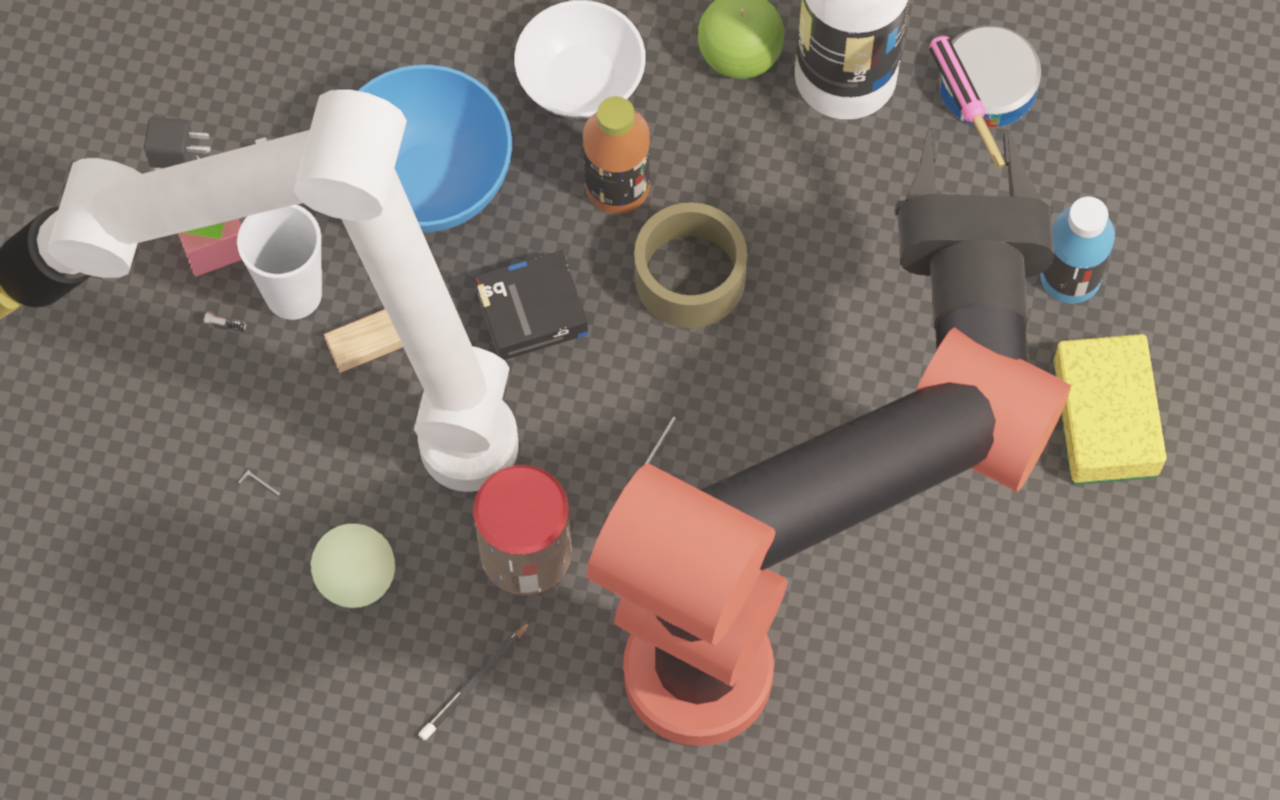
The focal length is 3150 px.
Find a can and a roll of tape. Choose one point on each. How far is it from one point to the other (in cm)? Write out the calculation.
Can: at (996, 73), depth ≈ 268.3 cm
Roll of tape: at (694, 226), depth ≈ 264.8 cm
Gap across the image ≈ 28.9 cm
Depth gap = 268.3 − 264.8 = 3.5 cm
Distance = √(gap across the image² + depth gap²) = √(28.9² + 3.5²) = 29.1 cm
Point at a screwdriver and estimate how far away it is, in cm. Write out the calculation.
Location: (964, 92)
Opposite edges: (937, 38), (1001, 167)
Apparent size = √((1001 − 937)² + (167 − 38)²) = 144 px
True size ≈ 12.0 cm
Depth = focal length × true size / apparent size = 3150 × 12.0 / 144 = 262.5 cm
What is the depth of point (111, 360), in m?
2.63
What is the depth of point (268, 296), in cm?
259.5
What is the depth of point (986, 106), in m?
2.67
